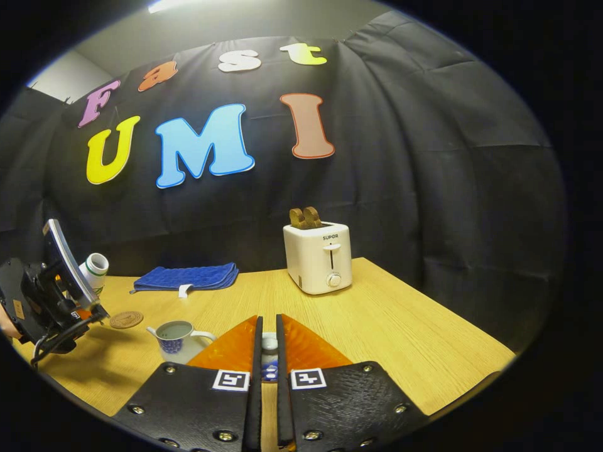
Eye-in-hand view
Is the folded blue cloth at x=187, y=277 out past 400 millimeters from the camera? Answer: Yes
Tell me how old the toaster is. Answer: I can't tell the toaster's age from the photo.
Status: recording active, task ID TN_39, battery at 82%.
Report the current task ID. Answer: The current task ID is TN_39.
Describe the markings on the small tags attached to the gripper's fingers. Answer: black-and-white square marker patterns
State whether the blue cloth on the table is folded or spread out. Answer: folded
What's the depth of the white toaster at x=316, y=257 in this frame? Give it in millimeters. Answer: 424 millimeters
